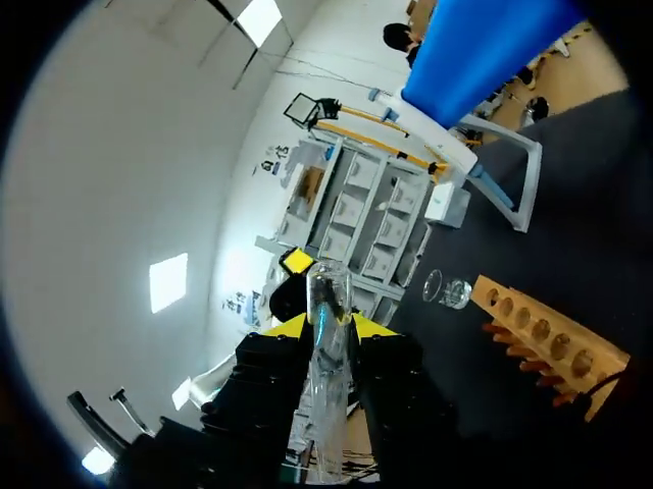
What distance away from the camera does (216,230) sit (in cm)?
260.5

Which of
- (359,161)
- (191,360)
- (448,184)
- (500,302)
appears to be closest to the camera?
(500,302)

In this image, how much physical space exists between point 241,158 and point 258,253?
4.035ft

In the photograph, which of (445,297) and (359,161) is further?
(359,161)

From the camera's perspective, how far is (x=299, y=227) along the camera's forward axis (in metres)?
1.95

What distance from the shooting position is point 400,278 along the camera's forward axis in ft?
6.71

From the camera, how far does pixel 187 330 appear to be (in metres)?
2.46

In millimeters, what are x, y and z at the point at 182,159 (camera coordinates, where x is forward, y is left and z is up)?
(1547, 1376, 731)

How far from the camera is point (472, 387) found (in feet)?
0.71

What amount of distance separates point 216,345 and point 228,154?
10.067 feet

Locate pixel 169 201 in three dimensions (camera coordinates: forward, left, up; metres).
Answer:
(1.605, 1.528, 0.353)

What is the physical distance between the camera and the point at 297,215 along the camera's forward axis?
7.098 feet

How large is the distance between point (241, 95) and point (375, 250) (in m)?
2.21

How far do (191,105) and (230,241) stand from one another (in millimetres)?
1789

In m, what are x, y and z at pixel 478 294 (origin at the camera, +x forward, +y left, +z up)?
(0.220, -0.187, -0.072)

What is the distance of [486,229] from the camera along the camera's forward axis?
35.8 cm

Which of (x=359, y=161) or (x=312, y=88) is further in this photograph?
(x=312, y=88)

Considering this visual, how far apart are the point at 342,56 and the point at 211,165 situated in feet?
6.96

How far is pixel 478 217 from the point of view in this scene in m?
0.41

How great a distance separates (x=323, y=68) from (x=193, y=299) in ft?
11.57

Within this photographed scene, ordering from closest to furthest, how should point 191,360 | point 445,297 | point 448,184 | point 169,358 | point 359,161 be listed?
1. point 445,297
2. point 448,184
3. point 359,161
4. point 169,358
5. point 191,360

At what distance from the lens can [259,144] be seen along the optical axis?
7.763 feet

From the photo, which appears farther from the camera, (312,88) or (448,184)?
(312,88)
